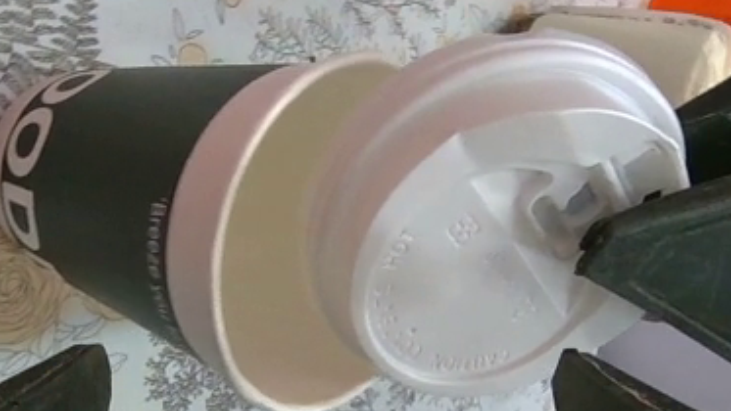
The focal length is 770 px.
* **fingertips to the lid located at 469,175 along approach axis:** 0.026 metres
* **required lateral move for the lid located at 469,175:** Right
